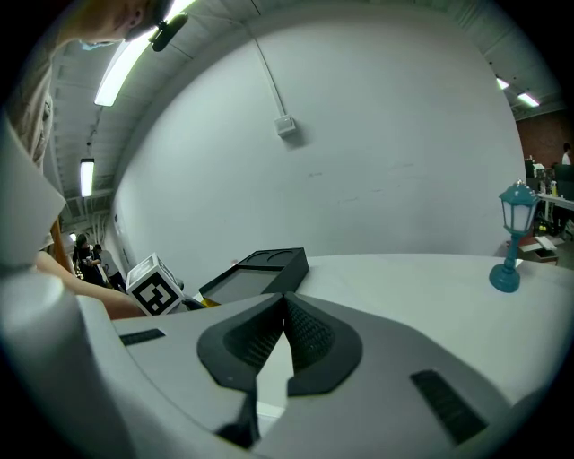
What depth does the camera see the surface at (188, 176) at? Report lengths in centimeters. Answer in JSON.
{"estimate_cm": 79.9}

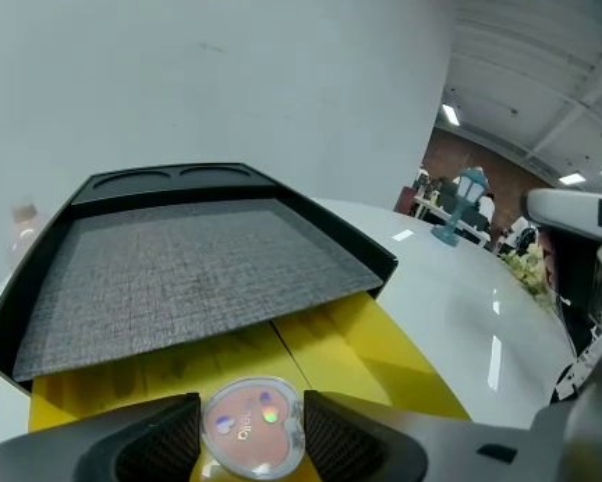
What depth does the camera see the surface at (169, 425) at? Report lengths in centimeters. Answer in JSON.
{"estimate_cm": 4.4}

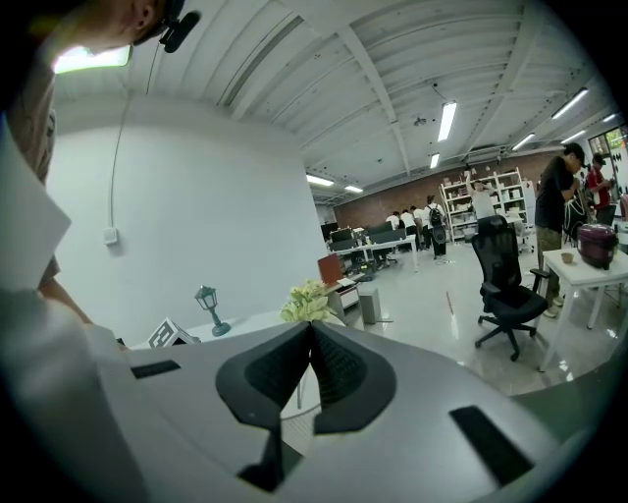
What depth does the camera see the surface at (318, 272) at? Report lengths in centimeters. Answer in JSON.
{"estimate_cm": 178.0}

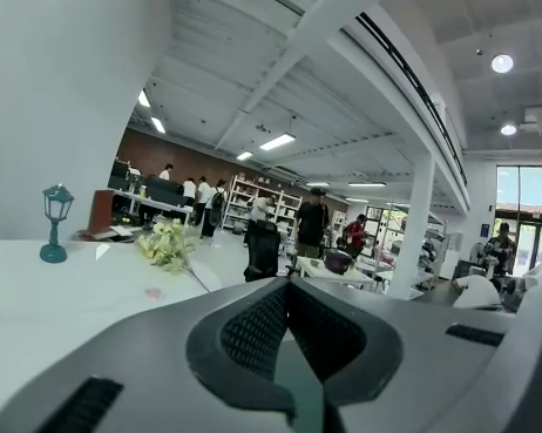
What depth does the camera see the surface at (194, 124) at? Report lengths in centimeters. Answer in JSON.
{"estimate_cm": 420.8}

